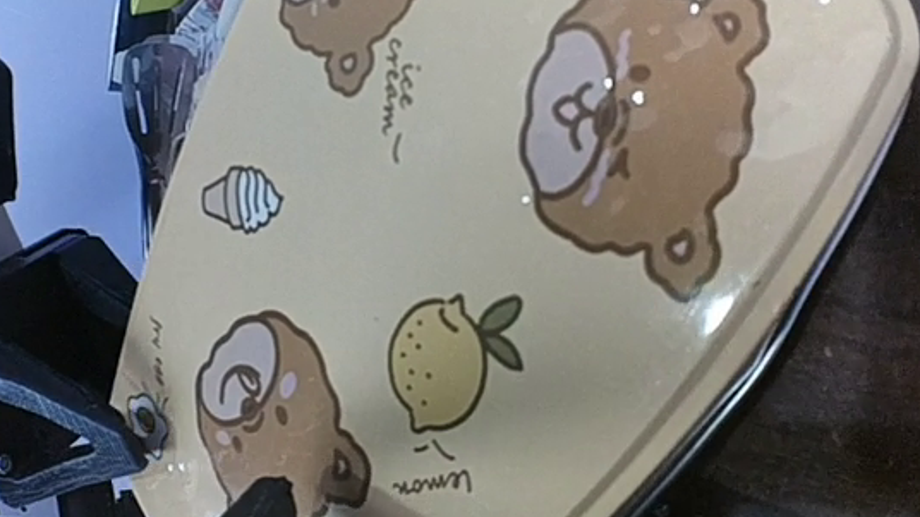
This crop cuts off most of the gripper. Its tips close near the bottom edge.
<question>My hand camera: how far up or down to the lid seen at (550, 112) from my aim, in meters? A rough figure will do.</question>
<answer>up by 0.07 metres</answer>
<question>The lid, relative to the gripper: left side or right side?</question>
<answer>right</answer>
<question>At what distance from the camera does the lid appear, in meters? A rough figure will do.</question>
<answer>0.08 metres</answer>
